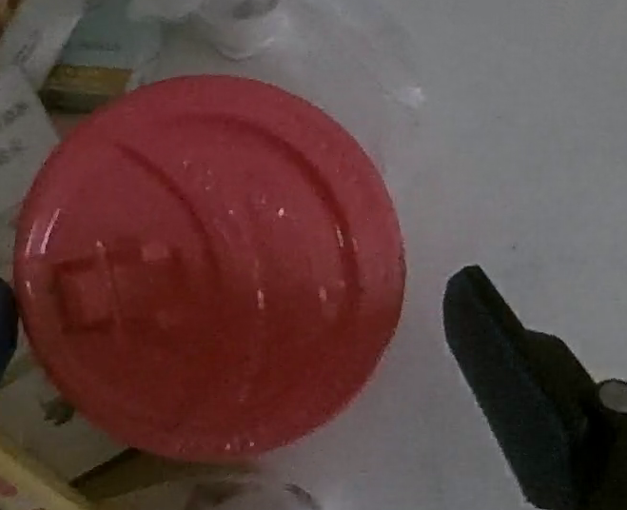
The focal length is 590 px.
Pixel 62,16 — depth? 15.0 cm
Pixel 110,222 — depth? 9.9 cm
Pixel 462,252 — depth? 13.7 cm
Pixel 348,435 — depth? 12.6 cm
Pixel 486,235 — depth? 13.8 cm
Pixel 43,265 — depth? 9.9 cm
